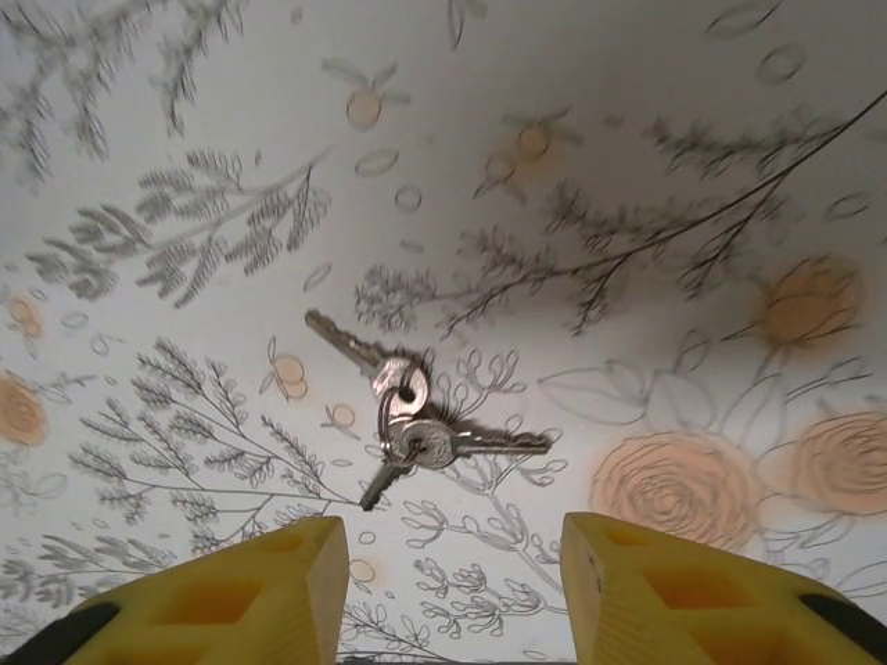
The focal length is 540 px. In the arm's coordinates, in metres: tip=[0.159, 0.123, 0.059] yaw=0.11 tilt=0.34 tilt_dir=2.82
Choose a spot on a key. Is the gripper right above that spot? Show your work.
Key: pixel (433, 437)
Where the gripper would land: (512, 415)
Gap right in the picture ≈ -0.021 m
Gap up in the picture ≈ -0.009 m
Picture right, in the arm's axes = (cos(yaw), sin(yaw)) = (cos(0.11), sin(0.11)) = (0.994, 0.110)
Picture up, in the arm's axes = (-sin(yaw), cos(yaw)) = (-0.110, 0.994)
Move = gap right × picture right + gap up × picture up = -0.021 × (0.994, 0.110) + (-0.009) × (-0.110, 0.994) = (-0.020, -0.011) m
Target = tip + move = (0.159, 0.123) + (-0.020, -0.011) = (0.139, 0.112) m
Distance to move = √((-0.020)² + (-0.011)²) = 0.023 m
Lined up (within 0.02 m)? 0.023 ≥ 0.02, so no
